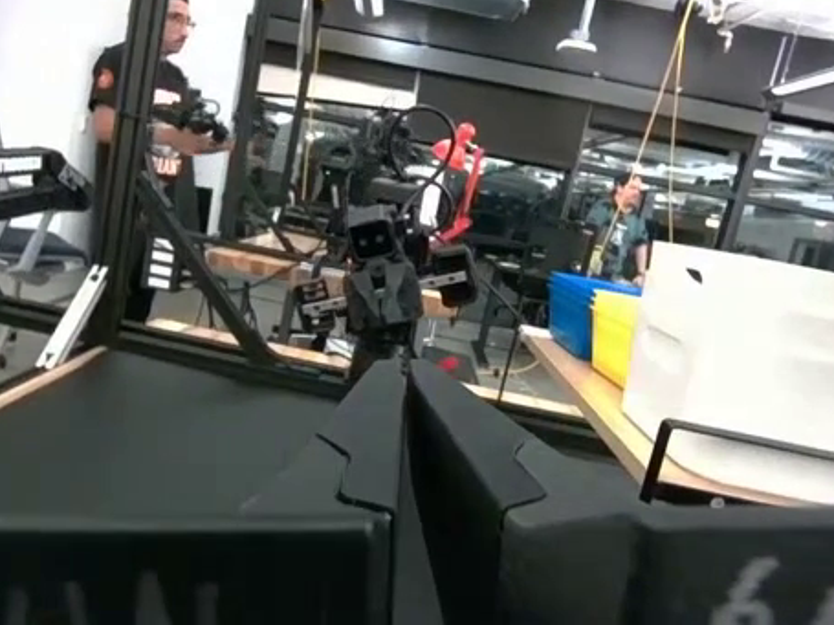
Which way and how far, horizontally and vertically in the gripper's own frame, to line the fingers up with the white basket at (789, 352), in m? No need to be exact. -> 0.22 meters to the right / 0.08 meters down
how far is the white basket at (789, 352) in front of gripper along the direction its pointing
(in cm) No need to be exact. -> 19 centimeters
